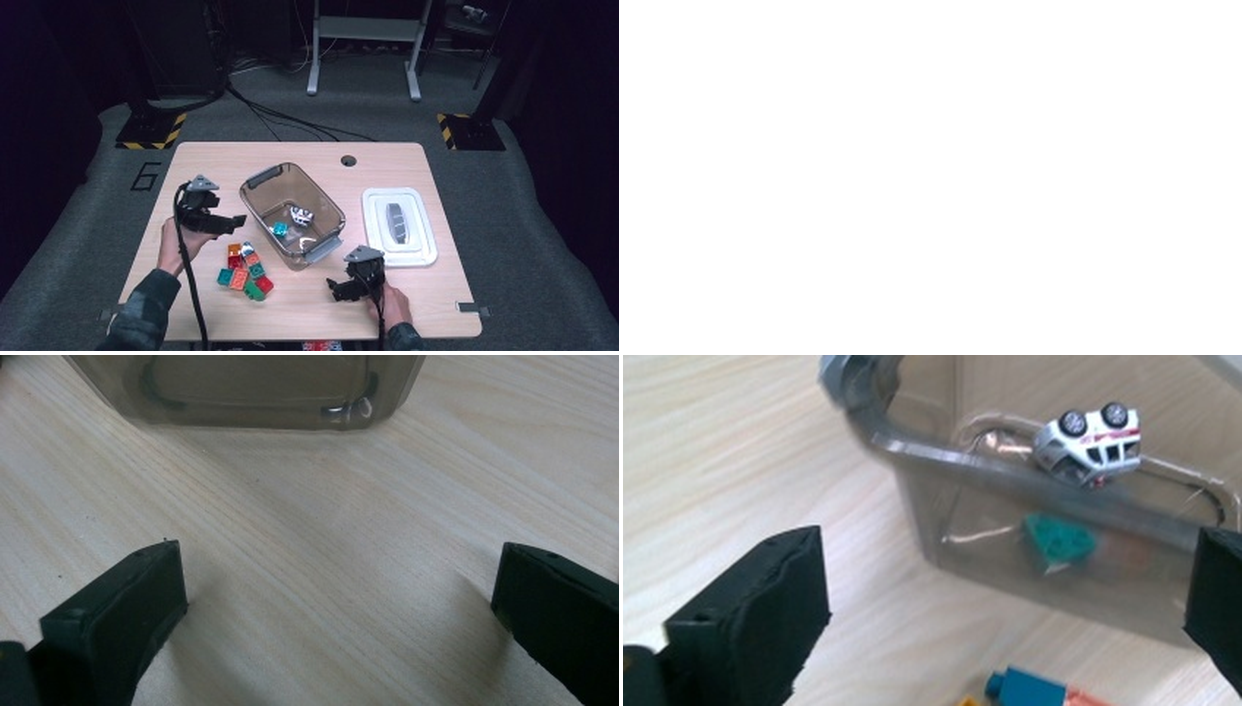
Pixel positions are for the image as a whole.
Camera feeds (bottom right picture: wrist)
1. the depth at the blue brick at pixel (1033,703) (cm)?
20.0 centimetres
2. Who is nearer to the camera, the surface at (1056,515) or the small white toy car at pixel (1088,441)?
the surface at (1056,515)
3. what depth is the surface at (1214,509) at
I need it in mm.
284 millimetres
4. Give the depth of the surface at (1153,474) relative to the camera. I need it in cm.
29.4 centimetres
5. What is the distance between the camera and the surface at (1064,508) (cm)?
13.6 centimetres
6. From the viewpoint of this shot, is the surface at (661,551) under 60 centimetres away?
yes
